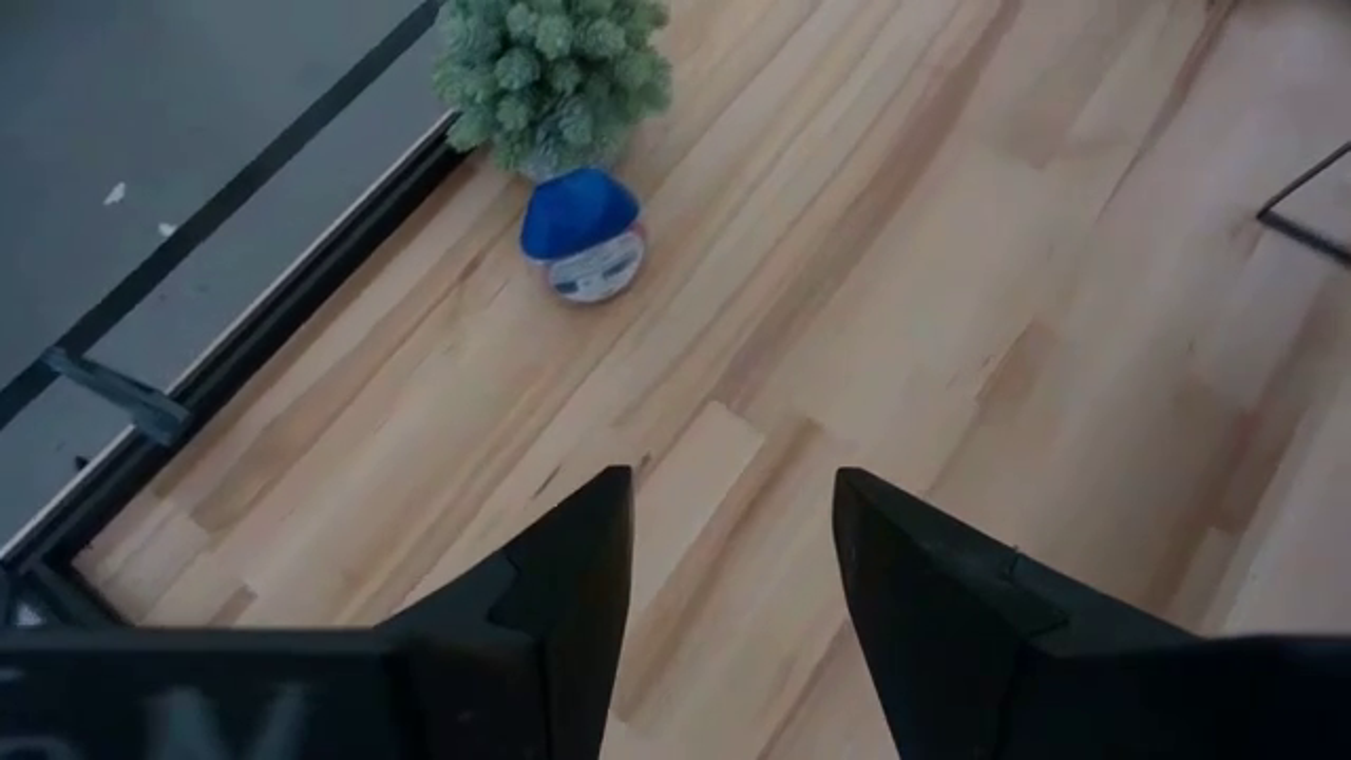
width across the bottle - 6.7 cm
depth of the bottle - 38.2 cm
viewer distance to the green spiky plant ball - 38.3 cm
